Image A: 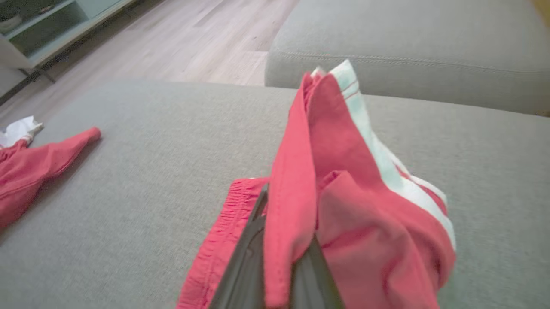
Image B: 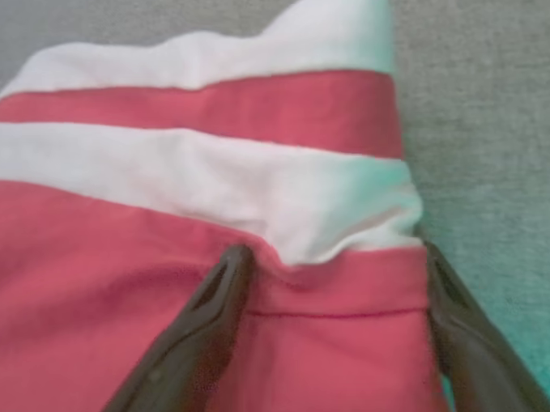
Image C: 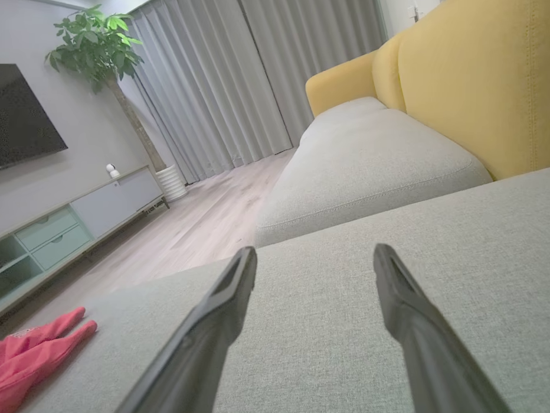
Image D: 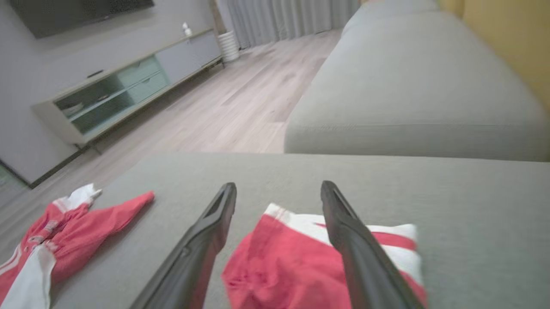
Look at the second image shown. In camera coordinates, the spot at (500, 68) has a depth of 0.10 m.
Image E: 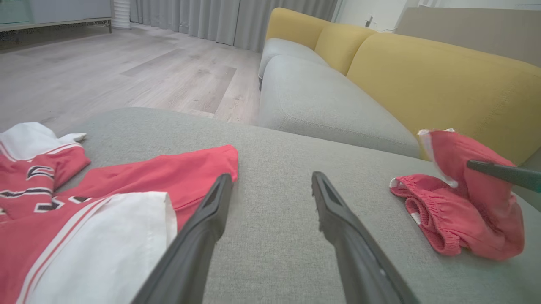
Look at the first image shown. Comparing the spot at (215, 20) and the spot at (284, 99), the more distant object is the spot at (215, 20).
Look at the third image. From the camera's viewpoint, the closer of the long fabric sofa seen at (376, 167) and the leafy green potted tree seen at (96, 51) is the long fabric sofa.
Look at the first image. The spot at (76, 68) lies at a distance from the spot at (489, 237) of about 2.27 m.
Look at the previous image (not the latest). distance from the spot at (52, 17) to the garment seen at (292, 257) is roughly 2.52 m
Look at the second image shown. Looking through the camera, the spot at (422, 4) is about 0.11 m away.
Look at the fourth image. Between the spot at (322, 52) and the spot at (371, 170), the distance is 2.36 m.
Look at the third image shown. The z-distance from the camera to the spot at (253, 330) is 0.28 m.
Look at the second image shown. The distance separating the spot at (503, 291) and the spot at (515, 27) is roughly 0.07 m.
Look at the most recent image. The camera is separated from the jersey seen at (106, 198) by 0.17 m.
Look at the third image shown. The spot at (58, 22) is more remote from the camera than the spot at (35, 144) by 0.61 m.
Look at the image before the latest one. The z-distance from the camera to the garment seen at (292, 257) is 0.18 m.
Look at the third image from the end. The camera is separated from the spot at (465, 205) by 0.35 m.
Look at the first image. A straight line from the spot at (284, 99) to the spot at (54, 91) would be 1.89 m long.
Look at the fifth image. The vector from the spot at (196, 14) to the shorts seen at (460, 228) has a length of 3.93 m.
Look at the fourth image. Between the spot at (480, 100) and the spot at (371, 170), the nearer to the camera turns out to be the spot at (371, 170).
